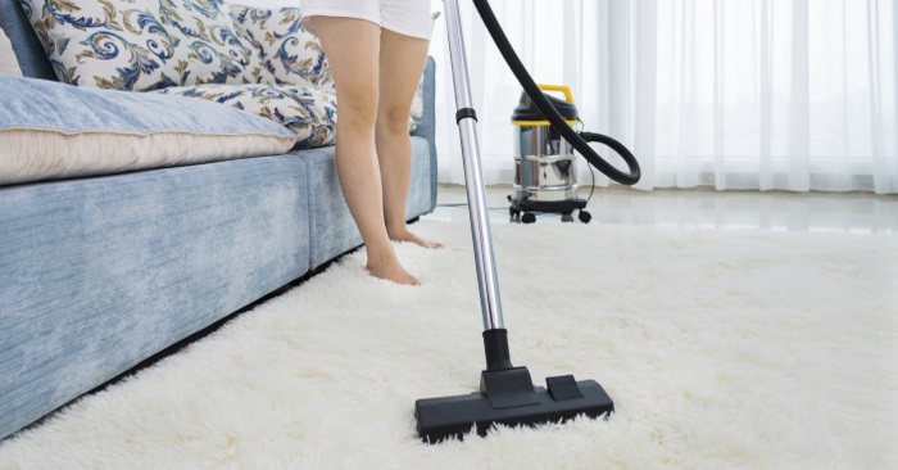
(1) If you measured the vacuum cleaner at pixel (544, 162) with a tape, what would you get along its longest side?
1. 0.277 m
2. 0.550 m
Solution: 2
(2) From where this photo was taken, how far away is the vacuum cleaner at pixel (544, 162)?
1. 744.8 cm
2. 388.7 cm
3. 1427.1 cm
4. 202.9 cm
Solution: 2
